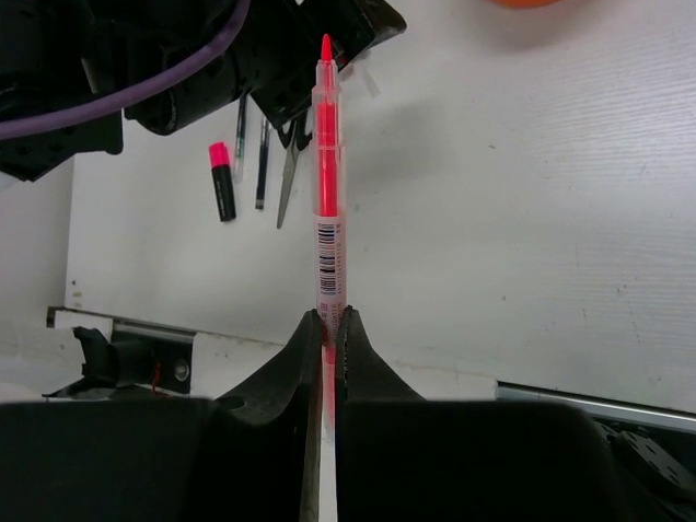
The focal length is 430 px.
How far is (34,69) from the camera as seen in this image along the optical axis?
0.191 meters

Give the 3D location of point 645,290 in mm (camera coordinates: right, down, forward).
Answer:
(230, 23, 330)

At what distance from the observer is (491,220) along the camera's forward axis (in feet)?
1.293

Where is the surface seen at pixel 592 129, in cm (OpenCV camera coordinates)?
(20.2, -10.9, 35.4)

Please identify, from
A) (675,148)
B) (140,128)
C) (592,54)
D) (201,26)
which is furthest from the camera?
(140,128)

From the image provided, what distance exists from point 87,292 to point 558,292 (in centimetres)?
75.1

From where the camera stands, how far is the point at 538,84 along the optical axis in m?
0.378

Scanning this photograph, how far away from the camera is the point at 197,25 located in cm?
21.3

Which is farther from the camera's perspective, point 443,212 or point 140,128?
point 140,128

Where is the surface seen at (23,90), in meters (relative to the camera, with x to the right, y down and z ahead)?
(-0.144, -0.076, 0.191)

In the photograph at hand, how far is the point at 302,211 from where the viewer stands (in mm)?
510

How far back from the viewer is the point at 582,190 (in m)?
0.356

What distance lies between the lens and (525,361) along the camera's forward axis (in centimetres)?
37.3

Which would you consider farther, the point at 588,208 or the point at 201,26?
the point at 588,208

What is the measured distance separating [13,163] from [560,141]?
1.263 feet

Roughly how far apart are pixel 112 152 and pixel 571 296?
13.74 inches

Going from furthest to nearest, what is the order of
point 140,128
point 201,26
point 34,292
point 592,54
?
point 34,292
point 140,128
point 592,54
point 201,26

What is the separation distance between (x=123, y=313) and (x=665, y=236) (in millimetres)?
718

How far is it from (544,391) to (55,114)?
1.271 feet

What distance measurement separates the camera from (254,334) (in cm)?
54.1

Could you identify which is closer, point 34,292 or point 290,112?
point 290,112

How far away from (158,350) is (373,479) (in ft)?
2.215

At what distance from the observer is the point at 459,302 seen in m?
0.407
